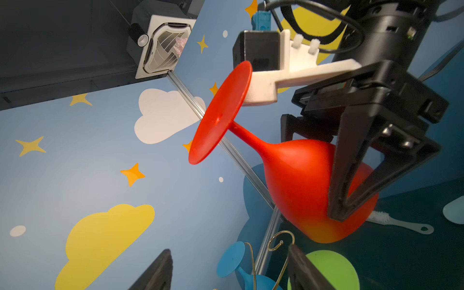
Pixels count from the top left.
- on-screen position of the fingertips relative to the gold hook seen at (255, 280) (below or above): above
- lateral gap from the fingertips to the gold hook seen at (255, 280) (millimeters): right: 52
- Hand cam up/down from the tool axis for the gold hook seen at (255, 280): down
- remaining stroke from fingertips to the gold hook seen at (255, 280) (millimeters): 123
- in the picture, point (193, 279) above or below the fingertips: below
